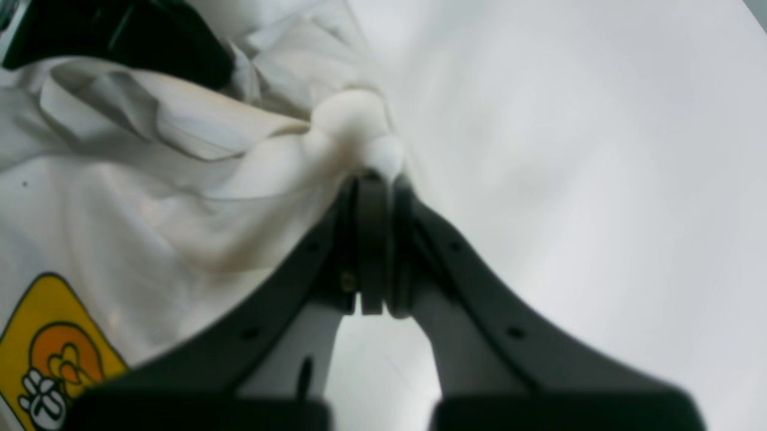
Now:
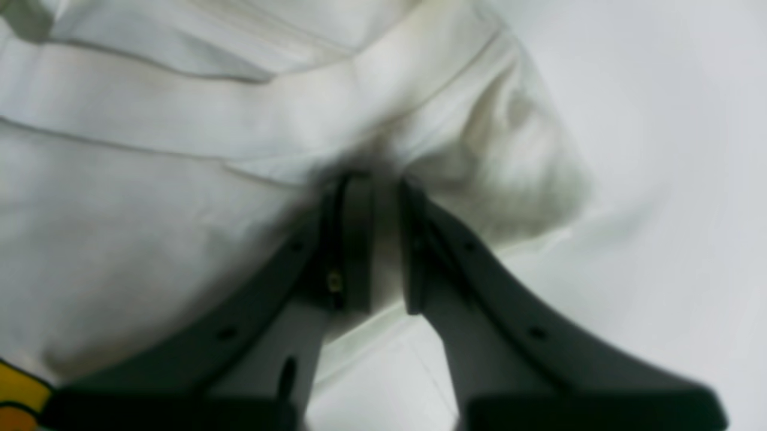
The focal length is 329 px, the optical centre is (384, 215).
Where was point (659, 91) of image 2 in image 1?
[520, 149]
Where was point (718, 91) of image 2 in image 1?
[561, 142]
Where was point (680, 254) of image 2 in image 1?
[558, 255]
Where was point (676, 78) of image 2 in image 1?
[530, 138]
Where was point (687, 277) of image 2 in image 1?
[567, 270]
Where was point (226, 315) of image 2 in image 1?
on the gripper
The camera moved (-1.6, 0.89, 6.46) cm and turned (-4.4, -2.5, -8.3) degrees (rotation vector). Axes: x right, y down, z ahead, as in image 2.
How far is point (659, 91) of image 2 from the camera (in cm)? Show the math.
Match in image 1: (520, 149)
Lens distortion: small
Without the rotation = (520, 149) rotated by (4.4, 2.5, 8.3) degrees = (550, 143)
Disparity in x = 550 - 659 = -109 px
Pixels from centre = 550 - 384 = 166 px
Depth = (focal length * move right - pixels from centre * move ahead) / disparity = (329 * (-1.6) - 166 * 6.46) / (-109) = (-526.4 - 1072.36) / (-109) = -1598.76 / (-109) = 14.7 cm
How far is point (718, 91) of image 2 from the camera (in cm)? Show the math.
Match in image 1: (561, 142)
Lens distortion: small
Without the rotation = (561, 142) rotated by (4.4, 2.5, 8.3) degrees = (594, 142)
Disparity in x = 594 - 718 = -124 px
Pixels from centre = 594 - 384 = 210 px
Depth = (focal length * move right - pixels from centre * move ahead) / disparity = (329 * (-1.6) - 210 * 6.46) / (-124) = (-526.4 - 1356.6) / (-124) = -1883 / (-124) = 15.2 cm
